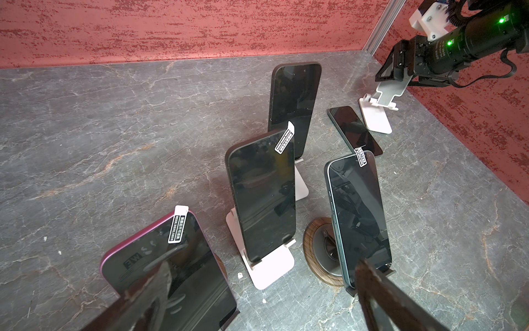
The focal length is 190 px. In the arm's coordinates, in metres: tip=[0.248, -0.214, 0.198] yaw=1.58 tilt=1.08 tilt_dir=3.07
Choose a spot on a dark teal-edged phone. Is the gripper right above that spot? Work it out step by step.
Dark teal-edged phone: pixel (358, 214)
Going straight down, the gripper lands at: (238, 291)
Offset right in the image ≈ 0.133 m
Offset up in the image ≈ 0.069 m
Image right, in the arm's axes = (cos(yaw), sin(yaw)) = (cos(1.58), sin(1.58)) = (-0.009, 1.000)
Image up, in the arm's axes = (-sin(yaw), cos(yaw)) = (-1.000, -0.009)
Move = offset right * image right + offset up * image up = 0.133 * (-0.009, 1.000) + 0.069 * (-1.000, -0.009) = (-0.070, 0.132) m
Goal = tip + move = (0.248, -0.214) + (-0.070, 0.132) = (0.178, -0.082) m
Distance to move = sqrt((-0.070)^2 + 0.132^2) = 0.149 m
Lined up (within 0.02 m)? 0.149 >= 0.02, so no
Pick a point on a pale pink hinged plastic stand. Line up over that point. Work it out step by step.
Pale pink hinged plastic stand: pixel (272, 266)
Going straight down, the gripper lands at: (238, 291)
Offset right in the image ≈ 0.046 m
Offset up in the image ≈ 0.028 m
Image right, in the arm's axes = (cos(yaw), sin(yaw)) = (cos(1.58), sin(1.58)) = (-0.009, 1.000)
Image up, in the arm's axes = (-sin(yaw), cos(yaw)) = (-1.000, -0.009)
Move = offset right * image right + offset up * image up = 0.046 * (-0.009, 1.000) + 0.028 * (-1.000, -0.009) = (-0.028, 0.046) m
Goal = tip + move = (0.248, -0.214) + (-0.028, 0.046) = (0.220, -0.168) m
Distance to move = sqrt((-0.028)^2 + 0.046^2) = 0.054 m
Lined up already (within 0.02 m)? 0.054 >= 0.02, so no
